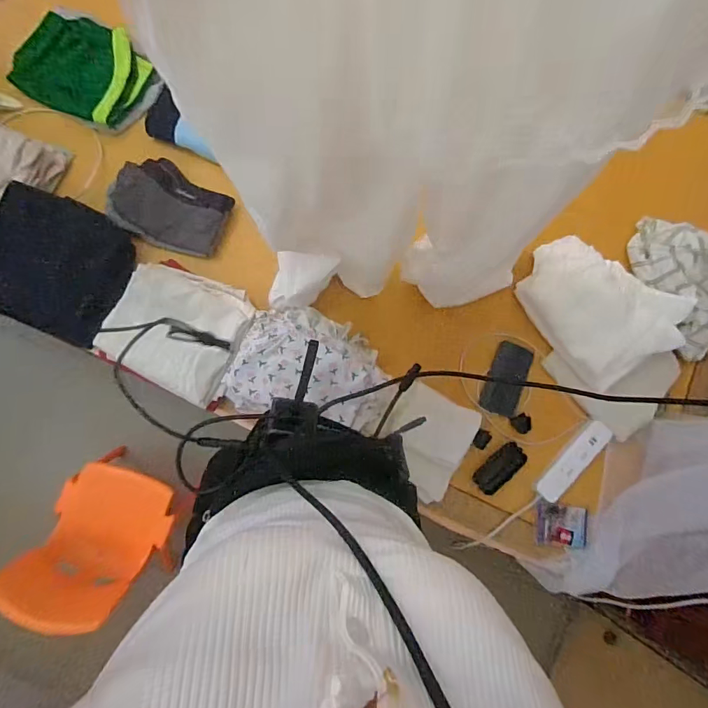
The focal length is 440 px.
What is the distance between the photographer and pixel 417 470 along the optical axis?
2.747 feet

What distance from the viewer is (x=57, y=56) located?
0.917 m

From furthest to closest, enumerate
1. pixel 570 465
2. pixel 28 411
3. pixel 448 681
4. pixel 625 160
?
pixel 28 411
pixel 625 160
pixel 570 465
pixel 448 681

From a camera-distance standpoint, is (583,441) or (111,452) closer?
(583,441)

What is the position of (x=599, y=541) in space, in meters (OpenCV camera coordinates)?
(0.451, 0.345, 0.816)

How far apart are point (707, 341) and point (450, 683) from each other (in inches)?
37.29

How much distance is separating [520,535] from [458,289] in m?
0.478

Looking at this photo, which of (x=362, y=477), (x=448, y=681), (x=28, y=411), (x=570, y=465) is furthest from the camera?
(x=28, y=411)

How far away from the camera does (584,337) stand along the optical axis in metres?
0.843

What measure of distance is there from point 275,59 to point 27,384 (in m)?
1.069

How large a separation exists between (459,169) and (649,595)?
756mm

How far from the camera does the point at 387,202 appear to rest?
537 mm

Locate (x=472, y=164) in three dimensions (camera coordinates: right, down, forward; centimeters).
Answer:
(10.3, -16.5, 38.8)

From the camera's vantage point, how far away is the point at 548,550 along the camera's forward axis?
0.834 metres

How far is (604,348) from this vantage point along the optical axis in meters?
0.842

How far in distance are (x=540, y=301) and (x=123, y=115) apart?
932 millimetres

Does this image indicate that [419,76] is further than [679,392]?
No

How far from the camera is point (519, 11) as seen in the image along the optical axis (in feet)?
0.872

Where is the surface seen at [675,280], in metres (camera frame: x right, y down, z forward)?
(0.635, -0.144, 0.879)

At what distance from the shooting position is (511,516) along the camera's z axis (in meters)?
0.847

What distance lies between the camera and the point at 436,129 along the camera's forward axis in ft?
1.163

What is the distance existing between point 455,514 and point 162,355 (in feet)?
2.028
